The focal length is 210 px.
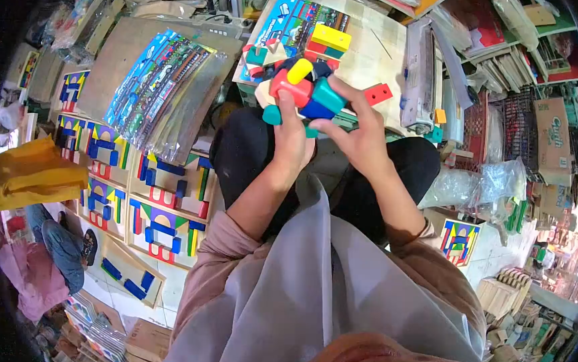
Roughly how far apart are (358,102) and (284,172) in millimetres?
143

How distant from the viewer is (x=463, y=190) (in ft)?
1.817

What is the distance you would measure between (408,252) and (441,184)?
50.6cm

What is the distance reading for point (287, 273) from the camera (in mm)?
234

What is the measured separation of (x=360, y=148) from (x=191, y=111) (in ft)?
1.496

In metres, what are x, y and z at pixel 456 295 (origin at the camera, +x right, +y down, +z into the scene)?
(0.207, 0.145, 0.165)

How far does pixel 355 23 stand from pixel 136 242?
115.5 centimetres

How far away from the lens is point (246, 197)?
322 millimetres

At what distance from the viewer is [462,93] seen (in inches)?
11.70

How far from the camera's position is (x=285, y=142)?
28.0cm

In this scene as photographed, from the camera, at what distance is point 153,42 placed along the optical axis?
41.7 centimetres

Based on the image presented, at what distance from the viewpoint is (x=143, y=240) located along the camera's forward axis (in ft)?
2.320

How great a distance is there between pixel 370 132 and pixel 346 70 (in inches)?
12.15

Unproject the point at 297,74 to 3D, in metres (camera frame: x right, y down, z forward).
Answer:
(0.009, -0.132, 0.231)

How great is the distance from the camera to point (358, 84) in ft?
1.524

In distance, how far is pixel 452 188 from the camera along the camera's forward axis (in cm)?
58.1

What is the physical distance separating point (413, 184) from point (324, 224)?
0.255 metres

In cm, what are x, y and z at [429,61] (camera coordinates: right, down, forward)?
(38.4, -33.8, 40.2)
